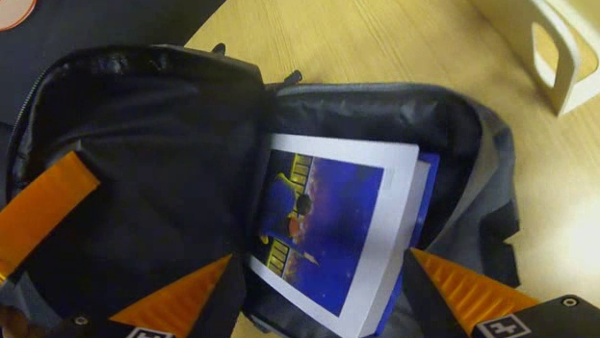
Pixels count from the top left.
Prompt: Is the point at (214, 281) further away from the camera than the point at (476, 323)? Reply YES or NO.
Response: YES.

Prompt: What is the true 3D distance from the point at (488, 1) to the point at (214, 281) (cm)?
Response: The Euclidean distance from the point at (488, 1) to the point at (214, 281) measures 26.5 cm.

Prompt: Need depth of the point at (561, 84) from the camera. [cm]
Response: Relative to the camera, the point at (561, 84) sits at a depth of 12.8 cm.

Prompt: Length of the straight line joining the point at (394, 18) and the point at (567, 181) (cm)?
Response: The point at (394, 18) and the point at (567, 181) are 25.6 cm apart.

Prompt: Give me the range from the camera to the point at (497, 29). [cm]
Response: The depth of the point at (497, 29) is 20.7 cm.

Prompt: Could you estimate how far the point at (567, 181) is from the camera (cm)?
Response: The z-distance from the camera to the point at (567, 181) is 17.3 cm.

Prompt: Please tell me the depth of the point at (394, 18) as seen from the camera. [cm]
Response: The scene depth at the point at (394, 18) is 29.0 cm.

